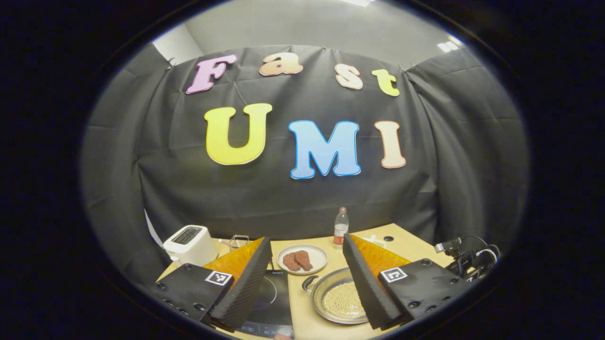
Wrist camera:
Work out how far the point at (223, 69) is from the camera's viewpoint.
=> 0.657 meters
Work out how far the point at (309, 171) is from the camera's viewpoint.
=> 0.710 meters
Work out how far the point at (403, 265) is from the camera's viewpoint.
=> 0.066 meters
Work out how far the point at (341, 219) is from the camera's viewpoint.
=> 0.588 meters
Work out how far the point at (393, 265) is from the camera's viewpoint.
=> 0.071 meters
